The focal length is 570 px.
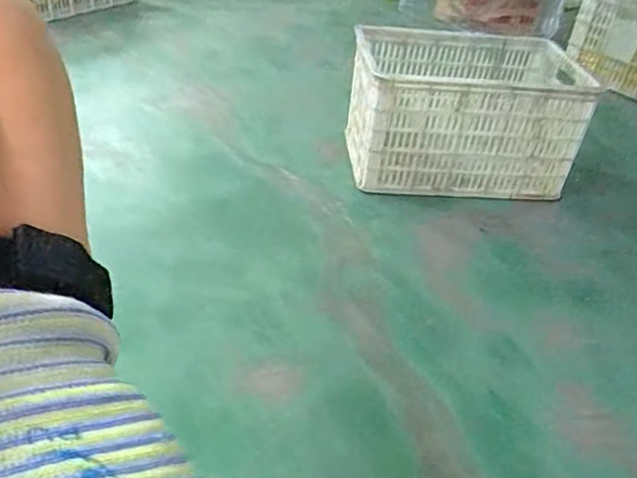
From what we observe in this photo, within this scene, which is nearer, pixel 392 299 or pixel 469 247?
pixel 392 299

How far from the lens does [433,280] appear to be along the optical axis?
0.998 m

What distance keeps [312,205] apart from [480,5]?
110.1 cm

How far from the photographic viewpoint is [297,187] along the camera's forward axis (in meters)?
1.173

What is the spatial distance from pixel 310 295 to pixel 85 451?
2.558 ft

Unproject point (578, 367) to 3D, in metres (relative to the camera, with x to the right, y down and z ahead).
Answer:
(0.396, 0.195, 0.868)

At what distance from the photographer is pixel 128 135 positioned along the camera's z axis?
123.6 centimetres

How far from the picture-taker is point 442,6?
6.023 ft

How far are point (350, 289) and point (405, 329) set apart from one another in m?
0.117

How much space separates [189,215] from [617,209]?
2.907 ft

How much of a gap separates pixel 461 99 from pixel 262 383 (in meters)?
0.624

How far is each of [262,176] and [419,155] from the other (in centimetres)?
32.8

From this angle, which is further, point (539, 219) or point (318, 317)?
point (539, 219)

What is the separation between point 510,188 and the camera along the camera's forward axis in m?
1.150

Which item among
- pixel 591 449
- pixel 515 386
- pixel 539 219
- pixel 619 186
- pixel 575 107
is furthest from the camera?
pixel 619 186

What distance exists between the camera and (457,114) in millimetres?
1068

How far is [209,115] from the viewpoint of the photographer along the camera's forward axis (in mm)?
1405

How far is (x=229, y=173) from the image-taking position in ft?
3.949

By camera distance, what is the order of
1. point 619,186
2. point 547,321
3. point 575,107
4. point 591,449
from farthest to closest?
point 619,186
point 575,107
point 547,321
point 591,449

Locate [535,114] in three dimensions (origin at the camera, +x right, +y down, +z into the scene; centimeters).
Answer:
(40.3, -23.2, 106.1)

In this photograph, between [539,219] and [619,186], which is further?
[619,186]

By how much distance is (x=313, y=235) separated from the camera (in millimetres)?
1054

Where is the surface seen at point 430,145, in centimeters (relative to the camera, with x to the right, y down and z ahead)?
(21.8, -18.2, 110.9)
